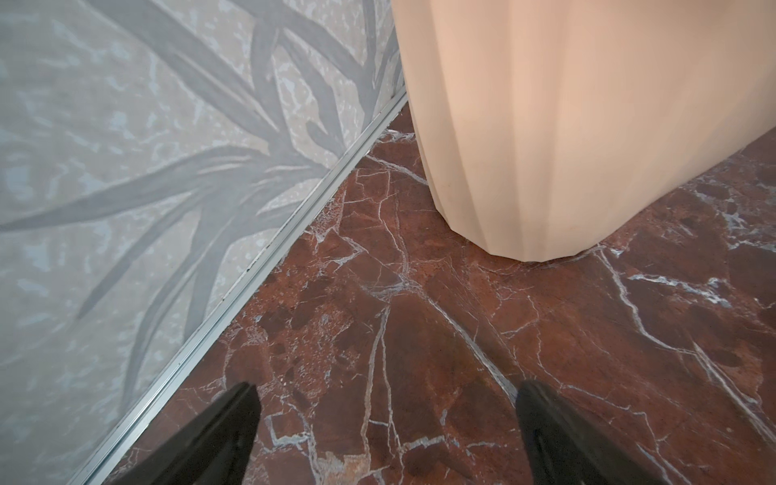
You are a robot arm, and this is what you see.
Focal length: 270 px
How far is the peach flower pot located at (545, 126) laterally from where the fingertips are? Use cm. Looks like 6cm right.
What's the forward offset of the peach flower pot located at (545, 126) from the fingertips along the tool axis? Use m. The peach flower pot located at (545, 126): 0.04m.
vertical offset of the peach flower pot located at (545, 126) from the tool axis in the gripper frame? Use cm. The gripper should go 8cm up.
